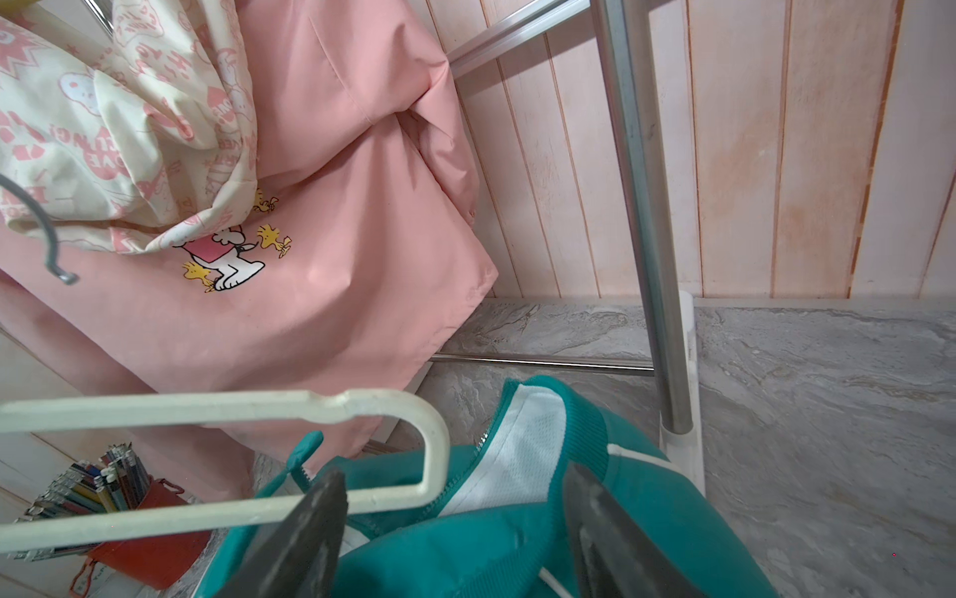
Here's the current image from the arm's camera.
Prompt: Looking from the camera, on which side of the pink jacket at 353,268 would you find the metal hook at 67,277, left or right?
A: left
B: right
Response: A

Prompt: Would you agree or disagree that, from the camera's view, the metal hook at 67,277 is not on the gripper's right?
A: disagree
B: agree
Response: B

